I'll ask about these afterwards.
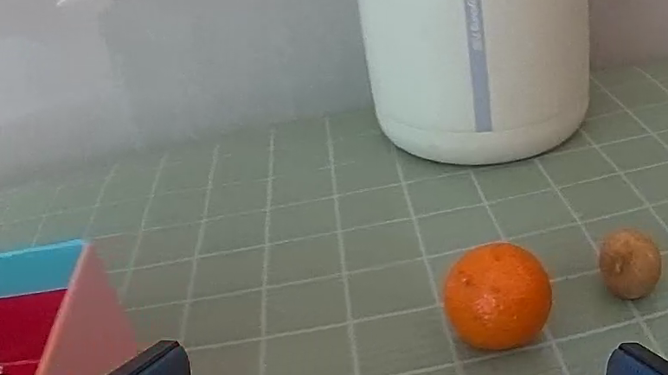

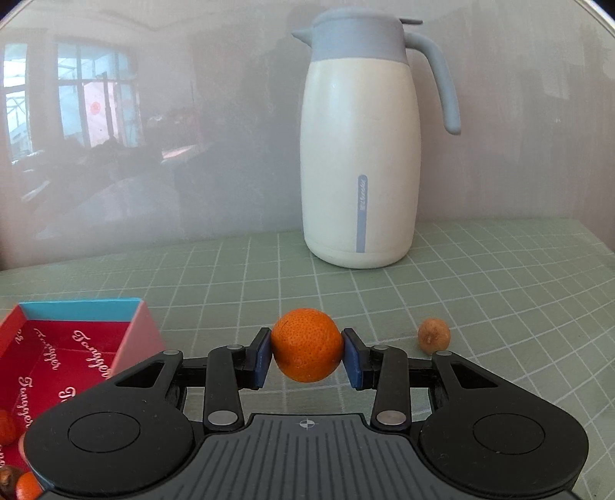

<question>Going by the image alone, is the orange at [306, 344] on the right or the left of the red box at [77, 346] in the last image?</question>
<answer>Right</answer>
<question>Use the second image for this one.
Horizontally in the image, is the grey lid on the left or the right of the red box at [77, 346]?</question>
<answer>Right</answer>
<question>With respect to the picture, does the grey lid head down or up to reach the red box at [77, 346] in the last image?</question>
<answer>Down</answer>
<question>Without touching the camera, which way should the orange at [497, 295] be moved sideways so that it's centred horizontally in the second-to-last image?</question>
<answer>Left</answer>
